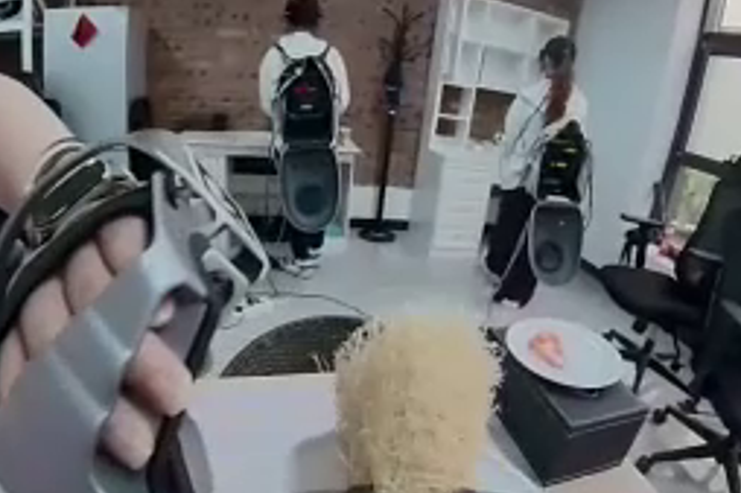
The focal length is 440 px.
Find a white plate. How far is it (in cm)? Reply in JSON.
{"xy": [593, 363], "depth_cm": 52.7}
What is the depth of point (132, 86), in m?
2.351
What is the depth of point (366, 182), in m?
3.429
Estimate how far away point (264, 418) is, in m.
0.501
